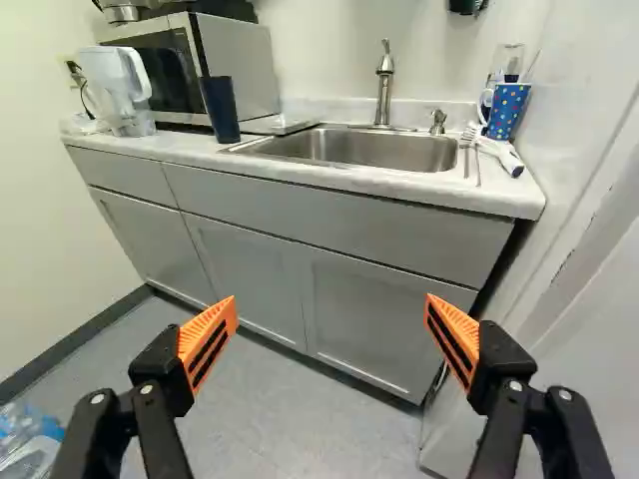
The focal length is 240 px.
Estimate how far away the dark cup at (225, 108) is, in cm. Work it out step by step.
True span ≈ 7.3 cm
Opposite edges: (208, 111), (235, 107)
Span in the image = √((235 − 208)² + (111 − 107)²) = 27 px
Depth = focal length × true span ÷ span in the image = 240 × 7.3 ÷ 27 = 64.9 cm
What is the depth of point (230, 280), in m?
0.898
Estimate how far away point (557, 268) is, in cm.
28.5
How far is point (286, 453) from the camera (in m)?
0.732
